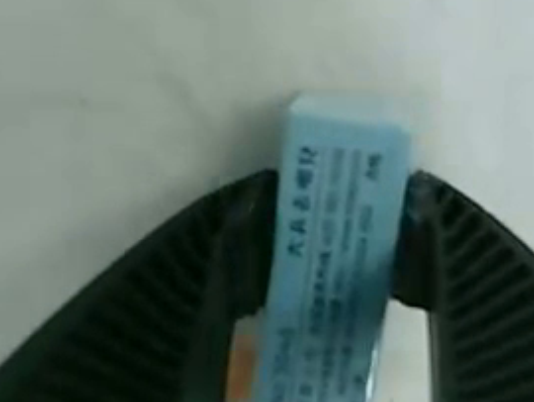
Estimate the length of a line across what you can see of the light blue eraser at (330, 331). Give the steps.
Physical size ≈ 1.7 cm
Edge pixels: (260, 321), (380, 338)
Apparent size = √((380 − 260)² + (338 − 321)²) = 121 px
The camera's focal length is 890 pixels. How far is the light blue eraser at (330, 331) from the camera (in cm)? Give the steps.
Depth = focal length × physical size ÷ apparent size = 890 × 1.7 ÷ 121 = 12.5 cm
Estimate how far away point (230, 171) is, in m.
0.148
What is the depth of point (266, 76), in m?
0.145
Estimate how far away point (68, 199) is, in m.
0.148
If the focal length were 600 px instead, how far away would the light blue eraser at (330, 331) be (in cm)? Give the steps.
Depth = focal length × physical size ÷ apparent size = 600 × 1.7 ÷ 121 = 8.4 cm
